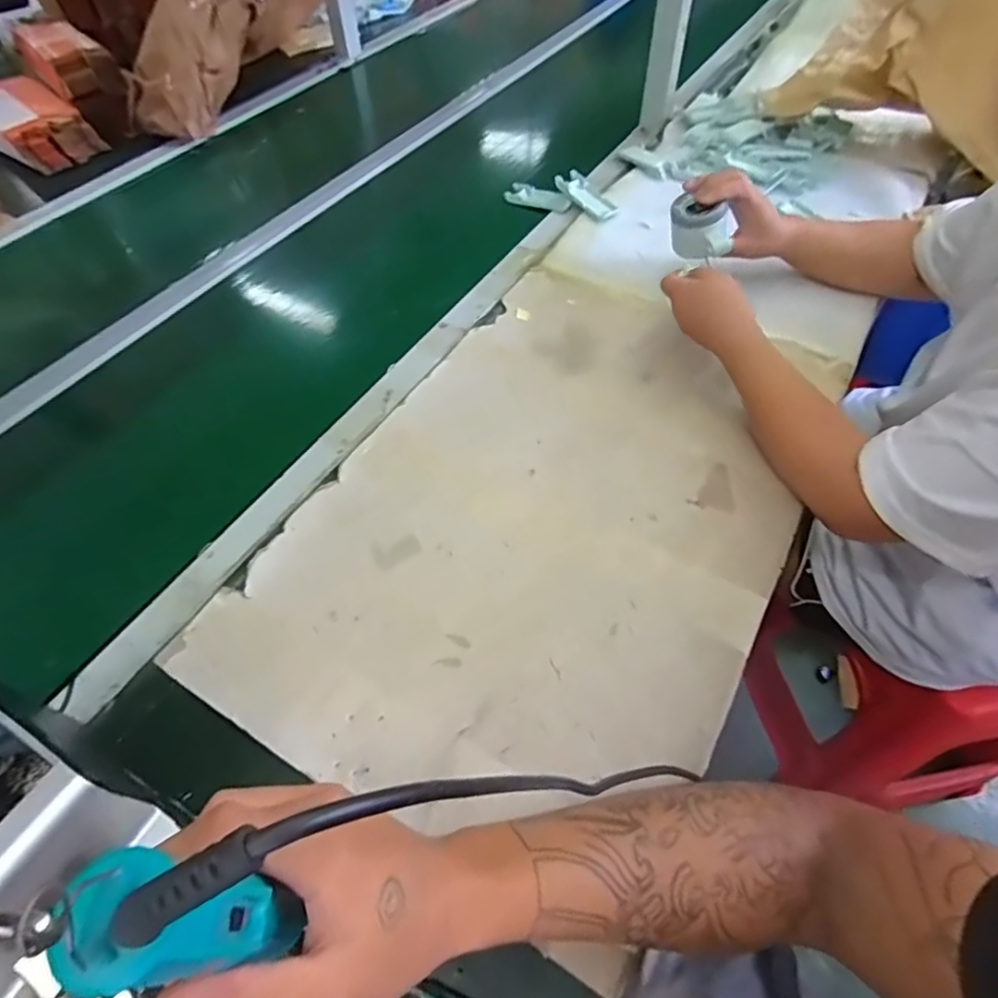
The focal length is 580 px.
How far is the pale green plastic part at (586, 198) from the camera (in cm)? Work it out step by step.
Opposite edges: (558, 175), (607, 220)
True size ≈ 9.5 cm
Size in the image = √((607 - 558)² + (220 - 175)²) = 67 px
Distance = focal length · true size / size in the image = 580 · 9.5 / 67 = 82.2 cm
